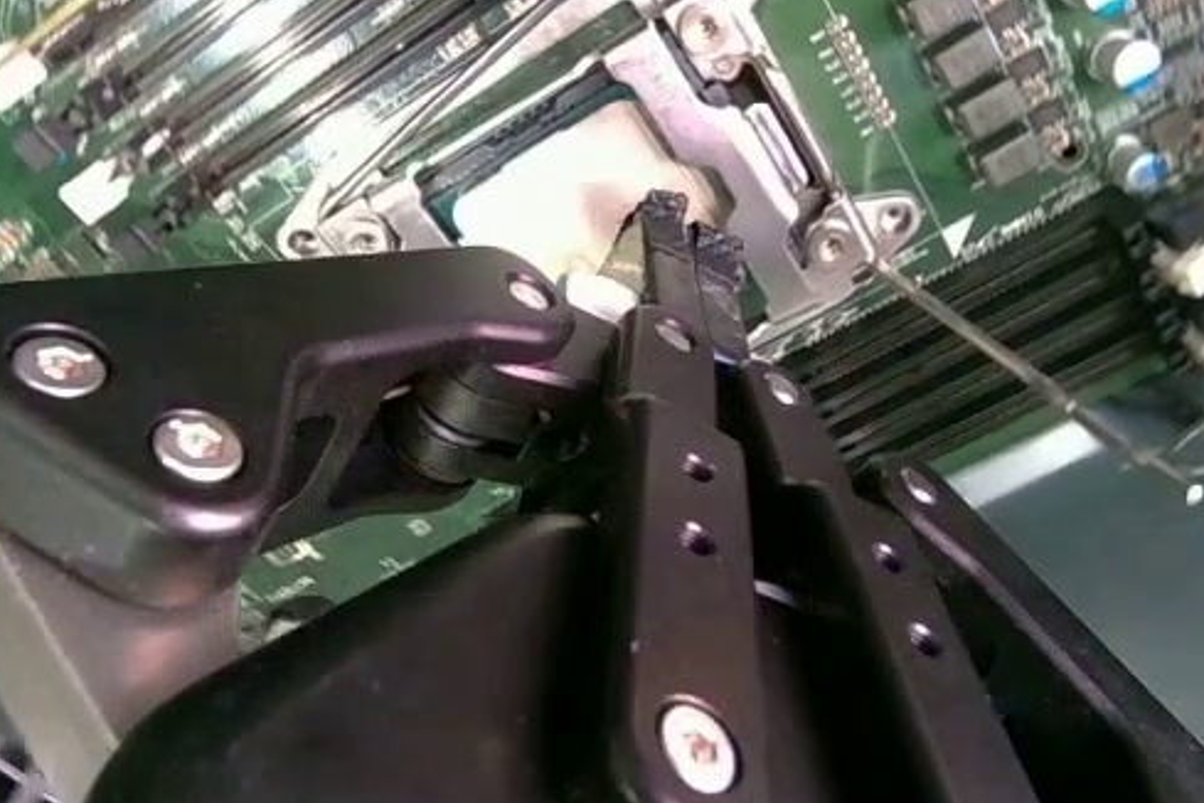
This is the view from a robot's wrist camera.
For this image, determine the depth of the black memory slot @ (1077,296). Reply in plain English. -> The camera sees the black memory slot @ (1077,296) at a depth of 0.186 meters.
